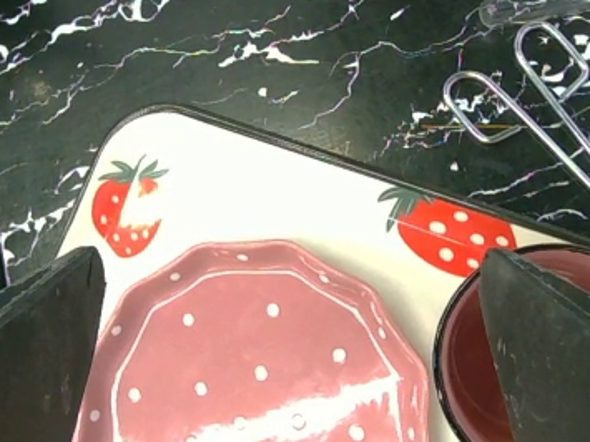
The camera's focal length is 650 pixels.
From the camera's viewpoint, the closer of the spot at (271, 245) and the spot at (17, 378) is the spot at (17, 378).
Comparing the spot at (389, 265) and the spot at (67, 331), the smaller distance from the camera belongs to the spot at (67, 331).
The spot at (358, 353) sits 35.3 centimeters from the camera.
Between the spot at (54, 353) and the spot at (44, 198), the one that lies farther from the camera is the spot at (44, 198).
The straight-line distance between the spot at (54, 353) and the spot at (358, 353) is 25.0 centimeters.
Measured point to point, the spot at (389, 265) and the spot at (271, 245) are 6.7 centimeters apart.
